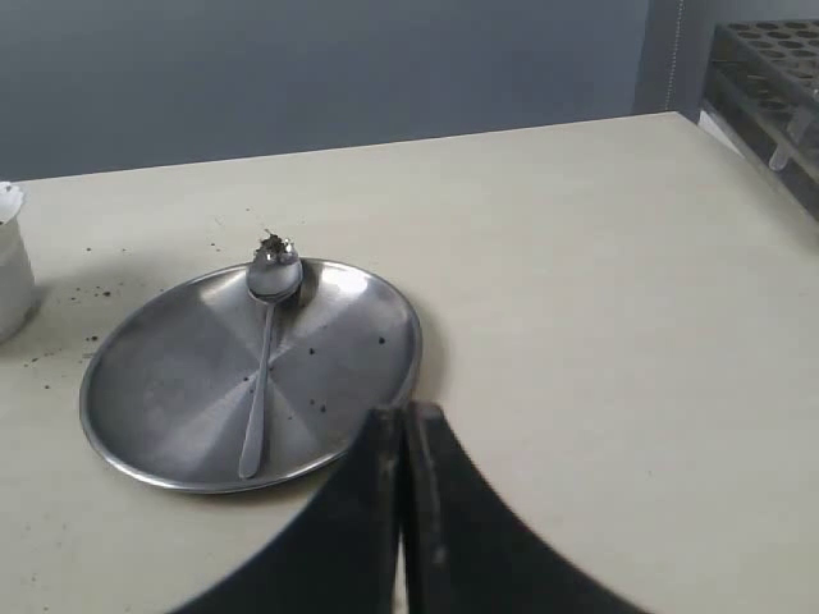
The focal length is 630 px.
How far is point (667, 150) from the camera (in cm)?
62.2
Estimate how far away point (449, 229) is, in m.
0.52
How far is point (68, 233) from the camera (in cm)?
55.9
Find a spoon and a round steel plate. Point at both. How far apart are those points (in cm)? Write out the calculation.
Spoon: pixel (274, 274), depth ≈ 42.8 cm
Round steel plate: pixel (169, 383), depth ≈ 38.5 cm
Gap across the image ≈ 8.6 cm
Depth gap = 42.8 − 38.5 = 4.3 cm
Distance = √(gap across the image² + depth gap²) = √(8.6² + 4.3²) = 9.6 cm
